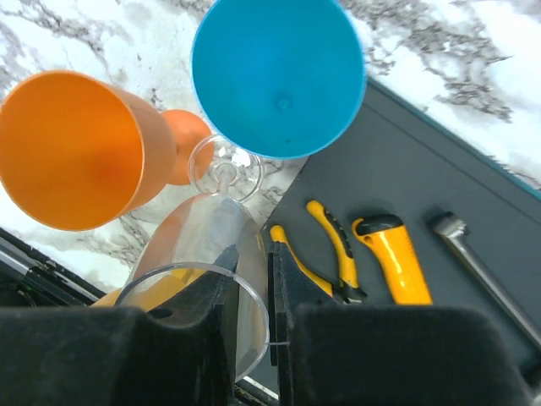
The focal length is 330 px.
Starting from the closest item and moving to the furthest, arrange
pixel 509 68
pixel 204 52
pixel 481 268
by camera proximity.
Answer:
pixel 204 52, pixel 481 268, pixel 509 68

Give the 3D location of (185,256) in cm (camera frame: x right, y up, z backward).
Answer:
(-2.9, -1.7, -11.0)

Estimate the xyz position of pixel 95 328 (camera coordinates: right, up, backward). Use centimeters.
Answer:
(-1.8, -1.2, -3.3)

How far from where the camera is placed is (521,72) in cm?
29.8

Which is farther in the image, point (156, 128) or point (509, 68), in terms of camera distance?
point (509, 68)

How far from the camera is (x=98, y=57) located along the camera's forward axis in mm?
323

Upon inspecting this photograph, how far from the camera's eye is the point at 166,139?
0.204 meters

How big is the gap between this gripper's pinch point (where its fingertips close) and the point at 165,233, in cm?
4.2

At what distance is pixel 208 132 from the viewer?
1.073ft

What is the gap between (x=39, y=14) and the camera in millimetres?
319

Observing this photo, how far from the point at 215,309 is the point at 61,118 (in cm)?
18.5

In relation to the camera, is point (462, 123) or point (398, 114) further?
point (462, 123)

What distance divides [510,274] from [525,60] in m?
0.193

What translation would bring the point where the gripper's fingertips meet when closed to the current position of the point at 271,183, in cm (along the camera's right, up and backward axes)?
(0.4, 4.1, -18.3)

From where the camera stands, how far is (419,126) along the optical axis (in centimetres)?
27.1

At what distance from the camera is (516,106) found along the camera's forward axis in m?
0.304

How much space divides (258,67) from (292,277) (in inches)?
6.60

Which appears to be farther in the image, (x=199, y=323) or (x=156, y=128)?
(x=156, y=128)

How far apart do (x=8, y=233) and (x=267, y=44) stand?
1.178 feet

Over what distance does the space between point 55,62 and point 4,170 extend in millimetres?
208

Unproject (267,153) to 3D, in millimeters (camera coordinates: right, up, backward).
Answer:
(-3, 26, -170)

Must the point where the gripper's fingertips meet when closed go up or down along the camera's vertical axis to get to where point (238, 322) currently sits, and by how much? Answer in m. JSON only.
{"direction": "down", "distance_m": 0.021}

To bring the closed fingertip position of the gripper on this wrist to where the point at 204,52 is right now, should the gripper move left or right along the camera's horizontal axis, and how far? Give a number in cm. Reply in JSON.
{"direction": "left", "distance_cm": 2.8}

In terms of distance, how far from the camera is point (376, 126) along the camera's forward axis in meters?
0.273

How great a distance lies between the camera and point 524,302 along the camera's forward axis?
289 mm

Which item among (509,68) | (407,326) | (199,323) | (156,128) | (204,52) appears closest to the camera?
(407,326)
